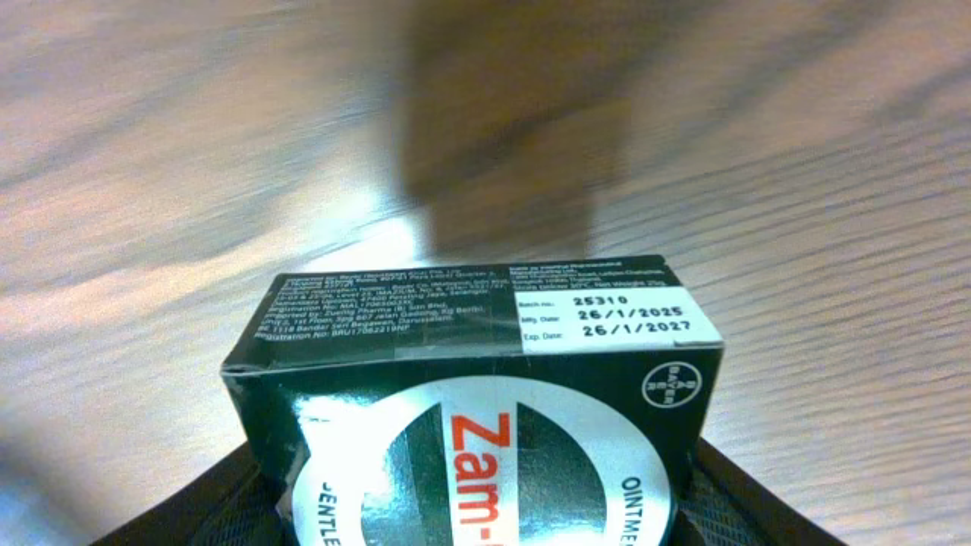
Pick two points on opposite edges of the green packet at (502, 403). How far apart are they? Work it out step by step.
True size ≈ 6.4 cm
Endpoints: (238, 409), (708, 399)
Apparent size = √((708 - 238)² + (409 - 399)²) = 470 px
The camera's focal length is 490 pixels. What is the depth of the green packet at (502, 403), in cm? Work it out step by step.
Distance = focal length · true size / apparent size = 490 · 6.4 / 470 = 6.7 cm
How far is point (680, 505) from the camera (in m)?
0.077
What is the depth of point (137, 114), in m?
0.116
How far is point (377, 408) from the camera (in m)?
0.066
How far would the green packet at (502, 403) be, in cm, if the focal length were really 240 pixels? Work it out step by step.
Distance = focal length · true size / apparent size = 240 · 6.4 / 470 = 3.3 cm
